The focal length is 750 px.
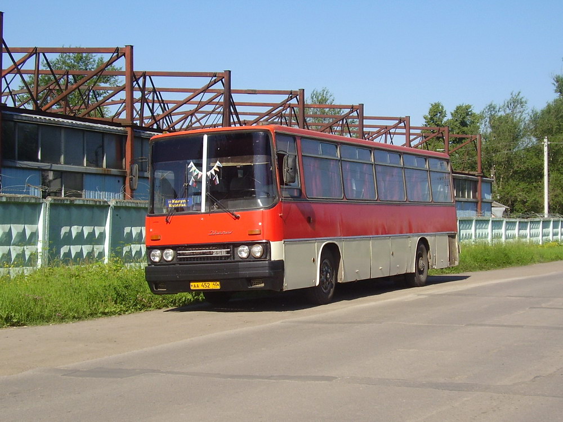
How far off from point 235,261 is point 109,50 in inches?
930

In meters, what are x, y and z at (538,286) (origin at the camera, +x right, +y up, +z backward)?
(6.39, -1.87, -18.55)

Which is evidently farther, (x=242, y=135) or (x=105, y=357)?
(x=242, y=135)

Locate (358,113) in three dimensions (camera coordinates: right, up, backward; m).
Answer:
(4.69, 5.96, -45.50)

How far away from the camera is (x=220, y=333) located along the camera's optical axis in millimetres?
10703

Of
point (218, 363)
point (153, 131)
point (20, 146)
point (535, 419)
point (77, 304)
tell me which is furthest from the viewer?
point (153, 131)

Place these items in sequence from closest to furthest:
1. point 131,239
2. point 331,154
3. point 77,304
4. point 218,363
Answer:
point 218,363
point 77,304
point 331,154
point 131,239

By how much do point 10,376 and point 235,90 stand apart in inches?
1383

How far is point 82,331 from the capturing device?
437 inches

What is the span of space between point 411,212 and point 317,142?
494cm

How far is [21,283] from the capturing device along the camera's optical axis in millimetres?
13211

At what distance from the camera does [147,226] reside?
44.5 feet

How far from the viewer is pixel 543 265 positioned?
1224 inches

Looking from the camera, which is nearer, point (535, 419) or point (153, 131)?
point (535, 419)

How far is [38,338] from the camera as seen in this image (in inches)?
409

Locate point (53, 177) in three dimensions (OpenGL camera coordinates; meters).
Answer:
(-9.42, 1.39, -30.86)

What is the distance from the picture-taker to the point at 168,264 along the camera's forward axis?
1323 cm

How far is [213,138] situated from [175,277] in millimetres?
2527

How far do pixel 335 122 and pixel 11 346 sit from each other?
3709 centimetres

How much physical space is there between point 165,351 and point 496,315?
5.88 meters

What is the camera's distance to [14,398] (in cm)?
673

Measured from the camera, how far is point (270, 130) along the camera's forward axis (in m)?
12.9

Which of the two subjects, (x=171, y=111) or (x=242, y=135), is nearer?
(x=242, y=135)
